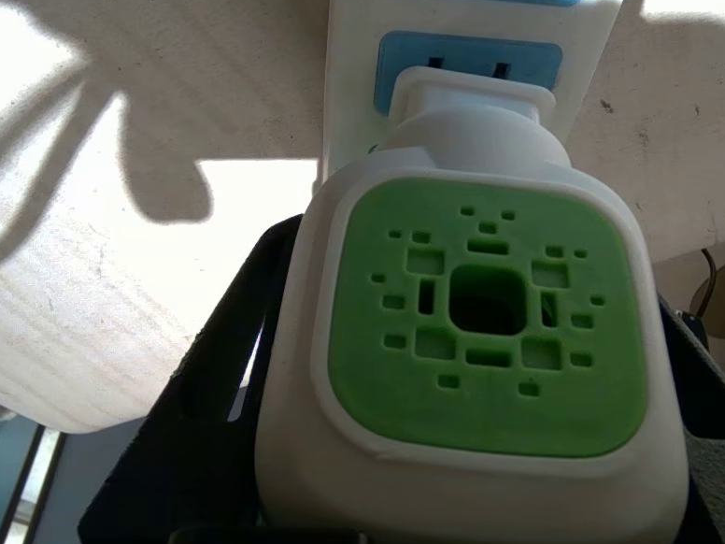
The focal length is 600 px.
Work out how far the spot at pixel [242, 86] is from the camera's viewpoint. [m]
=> I'd say 0.177 meters.
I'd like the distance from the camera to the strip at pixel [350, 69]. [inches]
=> Around 5.6 inches.
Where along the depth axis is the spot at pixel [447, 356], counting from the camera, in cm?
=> Somewhere near 7.6 centimeters.
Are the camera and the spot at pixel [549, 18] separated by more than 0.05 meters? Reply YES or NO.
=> YES
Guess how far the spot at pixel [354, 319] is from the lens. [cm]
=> 7.7 centimeters.
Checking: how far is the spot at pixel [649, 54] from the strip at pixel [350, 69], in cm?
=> approx 8.7 centimeters
